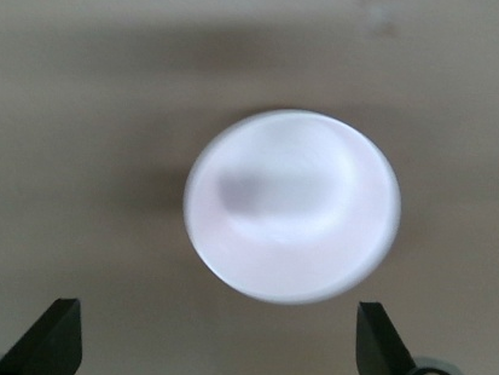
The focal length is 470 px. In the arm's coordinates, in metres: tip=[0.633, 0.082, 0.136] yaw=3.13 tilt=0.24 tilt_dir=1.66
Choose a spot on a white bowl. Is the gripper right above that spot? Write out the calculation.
White bowl: pixel (292, 195)
Where the gripper would land: (228, 156)
Offset right in the image: about 0.043 m
Offset up in the image: about -0.030 m
Image right, in the arm's axes = (cos(yaw), sin(yaw)) = (cos(3.13), sin(3.13)) = (-1.000, 0.012)
Image up, in the arm's axes = (-sin(yaw), cos(yaw)) = (-0.012, -1.000)
Move = offset right * image right + offset up * image up = 0.043 * (-1.000, 0.012) + (-0.030) * (-0.012, -1.000) = (-0.043, 0.031) m
New position = tip + move = (0.633, 0.082) + (-0.043, 0.031) = (0.590, 0.113) m
Length of the move = sqrt((-0.043)^2 + 0.031^2) = 0.053 m
Lined up (within 0.02 m)? 0.053 >= 0.02, so no
